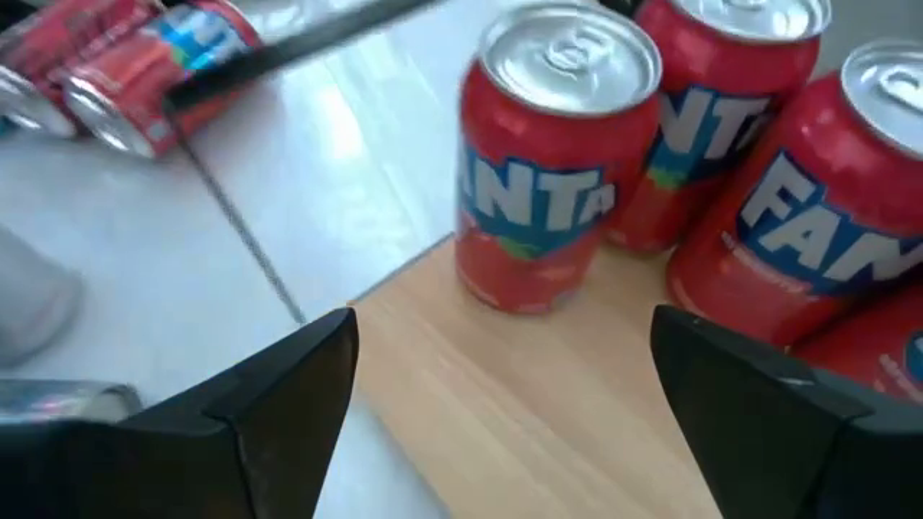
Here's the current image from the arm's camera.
Query: If every pixel's x were replaced by width minus x, which side would the silver can at (39,287) land on, left or right?
Result: Right
Query: Suppose the gripper picks items starting from the bottom of the frame and working up. Which of the silver can at (39,287) or the red Fanta can at (558,101) does it pick second?
Result: The red Fanta can
Query: If you faced the camera, which of your ears, left or right, would be nearer to the silver can at (39,287)?
Result: Right
Query: If the true camera distance of the silver can at (39,287) were mistakenly recorded as the distance of the red Fanta can at (558,101), would the recorded value for the red Fanta can at (558,101) be too low or too high?
Result: Too high
